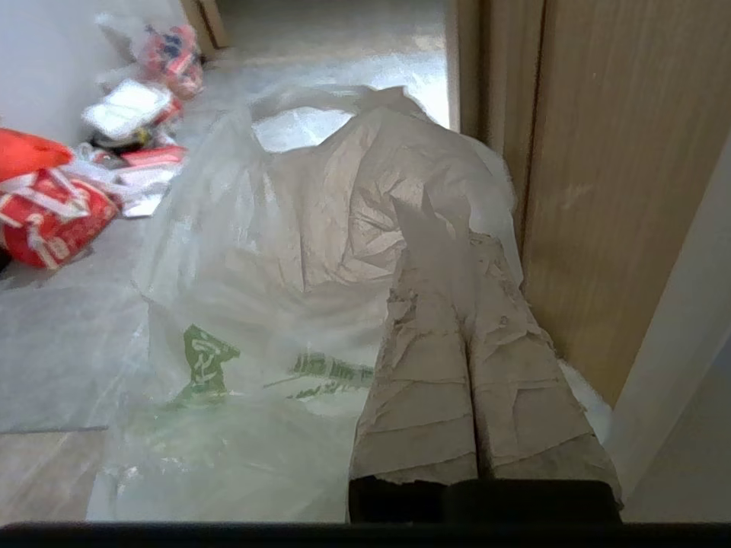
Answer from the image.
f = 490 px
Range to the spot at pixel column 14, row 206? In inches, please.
The spot at pixel column 14, row 206 sits about 46.5 in away.
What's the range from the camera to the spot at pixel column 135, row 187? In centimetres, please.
I'd estimate 145.4 cm.
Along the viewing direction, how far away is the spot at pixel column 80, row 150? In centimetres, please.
About 160.2 cm.
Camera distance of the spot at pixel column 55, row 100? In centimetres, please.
About 157.6 cm.
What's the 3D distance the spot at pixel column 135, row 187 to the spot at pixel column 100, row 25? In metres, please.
Looks like 0.758 m.
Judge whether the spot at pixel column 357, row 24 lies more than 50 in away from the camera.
Yes
